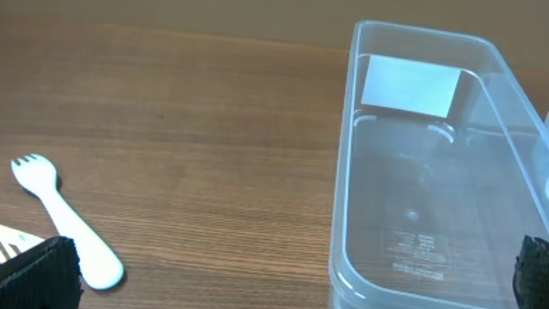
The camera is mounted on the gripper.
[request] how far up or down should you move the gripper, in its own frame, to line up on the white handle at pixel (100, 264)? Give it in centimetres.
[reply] 14.5 cm down
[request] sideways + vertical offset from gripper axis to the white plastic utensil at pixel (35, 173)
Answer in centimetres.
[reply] 20.2 cm to the left, then 13.2 cm down
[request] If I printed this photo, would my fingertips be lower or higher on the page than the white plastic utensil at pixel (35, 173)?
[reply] lower
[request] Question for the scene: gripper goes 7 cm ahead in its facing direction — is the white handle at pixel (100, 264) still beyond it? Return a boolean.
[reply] true
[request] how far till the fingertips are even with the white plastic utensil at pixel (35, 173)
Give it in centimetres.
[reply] 21.4 cm
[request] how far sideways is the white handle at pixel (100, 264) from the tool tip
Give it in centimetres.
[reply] 12.4 cm to the left
